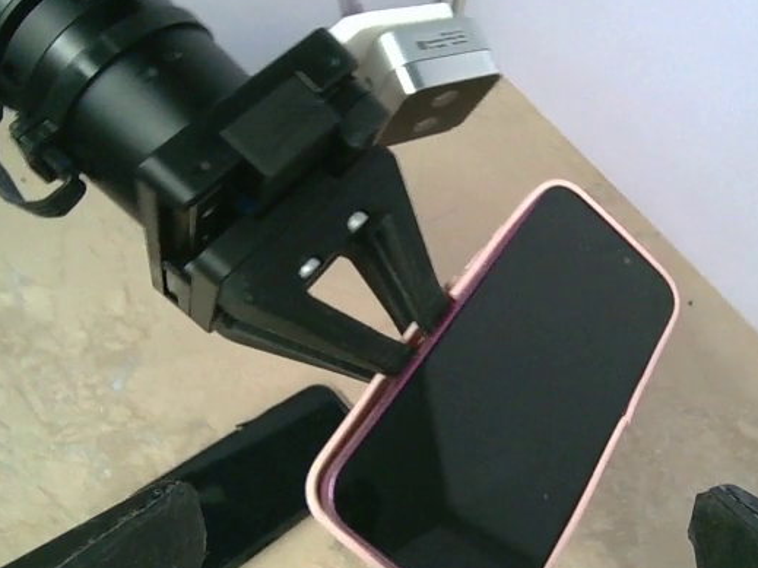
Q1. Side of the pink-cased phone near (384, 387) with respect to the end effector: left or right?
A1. left

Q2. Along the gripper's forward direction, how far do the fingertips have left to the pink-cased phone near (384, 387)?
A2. 82 mm

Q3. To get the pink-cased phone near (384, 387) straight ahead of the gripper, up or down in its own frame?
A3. down

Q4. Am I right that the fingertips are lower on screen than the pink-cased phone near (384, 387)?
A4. yes

